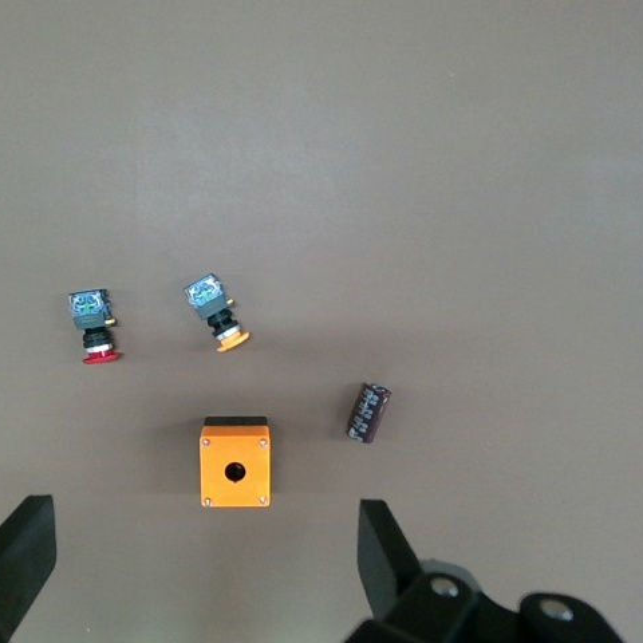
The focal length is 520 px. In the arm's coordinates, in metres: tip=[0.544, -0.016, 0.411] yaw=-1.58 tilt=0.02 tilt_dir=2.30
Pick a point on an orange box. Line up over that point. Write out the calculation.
Orange box: pixel (236, 466)
Spot straight below the gripper: (236, 333)
Gap right in the picture ≈ -0.002 m
Gap up in the picture ≈ -0.148 m
Picture right, in the arm's axes = (cos(yaw), sin(yaw)) = (cos(-1.58), sin(-1.58)) = (-0.009, -1.000)
Picture up, in the arm's axes = (-sin(yaw), cos(yaw)) = (1.000, -0.009)
Move = gap right * picture right + gap up * picture up = -0.002 * (-0.009, -1.000) + (-0.148) * (1.000, -0.009) = (-0.148, 0.003) m
Goal = tip + move = (0.544, -0.016) + (-0.148, 0.003) = (0.396, -0.013) m
Length of the move = sqrt((-0.148)^2 + 0.003^2) = 0.148 m
Lined up already (within 0.02 m)? 0.148 >= 0.02, so no
